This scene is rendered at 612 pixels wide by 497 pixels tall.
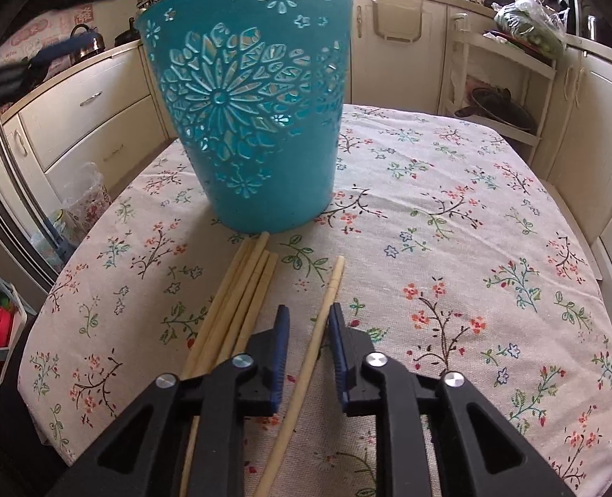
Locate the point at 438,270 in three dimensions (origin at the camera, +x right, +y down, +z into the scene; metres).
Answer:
(0.082, 0.013, 0.142)

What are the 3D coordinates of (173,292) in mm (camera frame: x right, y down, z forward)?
(-85, 28, 145)

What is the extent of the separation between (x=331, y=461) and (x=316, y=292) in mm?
91

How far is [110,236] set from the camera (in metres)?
0.187

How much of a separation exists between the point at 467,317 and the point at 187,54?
19.5 centimetres

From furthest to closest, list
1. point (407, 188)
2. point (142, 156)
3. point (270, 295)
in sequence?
1. point (142, 156)
2. point (407, 188)
3. point (270, 295)

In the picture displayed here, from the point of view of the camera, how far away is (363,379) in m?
0.072

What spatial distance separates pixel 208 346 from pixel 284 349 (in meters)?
0.048

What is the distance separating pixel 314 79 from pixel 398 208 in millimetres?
117

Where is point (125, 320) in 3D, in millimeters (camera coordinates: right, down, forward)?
(-119, 47, 130)

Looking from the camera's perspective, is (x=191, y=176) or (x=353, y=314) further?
(x=191, y=176)

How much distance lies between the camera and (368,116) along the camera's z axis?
31.2cm

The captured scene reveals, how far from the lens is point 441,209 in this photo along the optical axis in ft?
0.588

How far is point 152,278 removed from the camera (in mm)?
153

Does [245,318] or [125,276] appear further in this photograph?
[125,276]

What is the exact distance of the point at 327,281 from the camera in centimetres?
14.5

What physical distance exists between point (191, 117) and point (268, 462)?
169 mm

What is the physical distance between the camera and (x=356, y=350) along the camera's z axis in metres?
0.086

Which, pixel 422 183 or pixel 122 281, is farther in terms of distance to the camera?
pixel 422 183

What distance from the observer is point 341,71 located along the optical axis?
11.4 centimetres

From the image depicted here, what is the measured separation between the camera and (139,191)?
0.756 ft

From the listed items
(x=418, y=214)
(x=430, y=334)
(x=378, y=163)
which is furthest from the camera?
(x=378, y=163)

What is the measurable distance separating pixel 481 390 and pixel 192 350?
151 mm
